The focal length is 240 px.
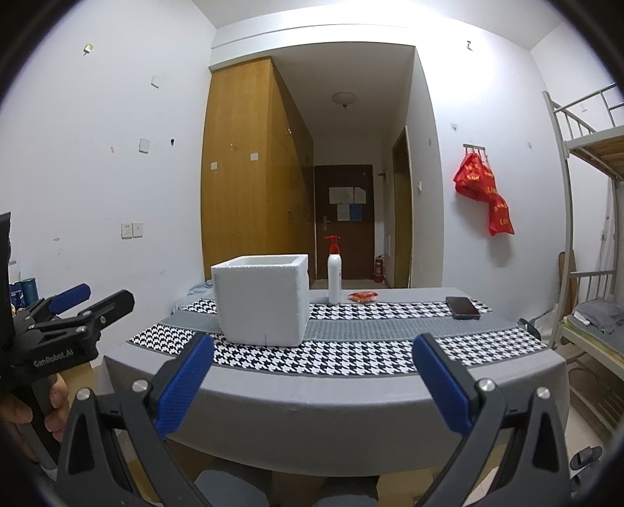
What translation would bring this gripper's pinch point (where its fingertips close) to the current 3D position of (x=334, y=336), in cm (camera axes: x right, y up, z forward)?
(4.6, -11.5, 36.7)

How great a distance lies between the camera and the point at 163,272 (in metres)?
1.373

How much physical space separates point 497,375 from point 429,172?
1.784 m

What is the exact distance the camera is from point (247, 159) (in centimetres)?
167.9

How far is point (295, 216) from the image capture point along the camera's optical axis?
8.795ft

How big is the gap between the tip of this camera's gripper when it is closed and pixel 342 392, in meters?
0.233

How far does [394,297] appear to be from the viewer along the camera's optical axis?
0.741 metres

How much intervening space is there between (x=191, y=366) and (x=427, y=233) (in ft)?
6.656

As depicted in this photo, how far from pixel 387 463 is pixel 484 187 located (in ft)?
5.436

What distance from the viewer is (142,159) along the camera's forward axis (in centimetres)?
108.2

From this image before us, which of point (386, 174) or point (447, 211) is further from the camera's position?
point (386, 174)

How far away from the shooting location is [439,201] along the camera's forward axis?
150.7 cm

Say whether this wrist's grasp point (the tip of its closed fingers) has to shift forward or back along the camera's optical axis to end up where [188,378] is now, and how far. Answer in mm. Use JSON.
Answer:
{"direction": "back", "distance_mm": 48}

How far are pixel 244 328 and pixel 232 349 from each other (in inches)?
1.94

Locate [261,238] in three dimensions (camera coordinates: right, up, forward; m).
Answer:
(-0.384, 0.206, 1.767)

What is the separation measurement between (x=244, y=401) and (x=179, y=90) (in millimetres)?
2011

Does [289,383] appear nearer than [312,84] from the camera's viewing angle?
Yes

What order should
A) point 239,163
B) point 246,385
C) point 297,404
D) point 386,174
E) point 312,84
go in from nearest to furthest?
point 297,404 < point 246,385 < point 239,163 < point 312,84 < point 386,174

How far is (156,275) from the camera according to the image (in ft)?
4.258

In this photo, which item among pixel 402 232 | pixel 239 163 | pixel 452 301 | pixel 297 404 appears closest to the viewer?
pixel 297 404

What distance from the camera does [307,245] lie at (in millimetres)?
3555

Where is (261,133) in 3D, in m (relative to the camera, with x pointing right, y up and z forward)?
(-0.398, 1.030, 1.630)

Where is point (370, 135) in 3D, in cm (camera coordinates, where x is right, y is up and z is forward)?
(101.5, 228.6, 367.8)

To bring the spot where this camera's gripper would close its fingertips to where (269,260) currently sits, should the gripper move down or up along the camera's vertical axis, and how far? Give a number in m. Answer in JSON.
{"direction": "up", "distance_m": 0.049}

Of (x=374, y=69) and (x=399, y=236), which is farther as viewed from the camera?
(x=399, y=236)

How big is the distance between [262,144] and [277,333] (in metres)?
1.632

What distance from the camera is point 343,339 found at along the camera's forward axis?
477 mm
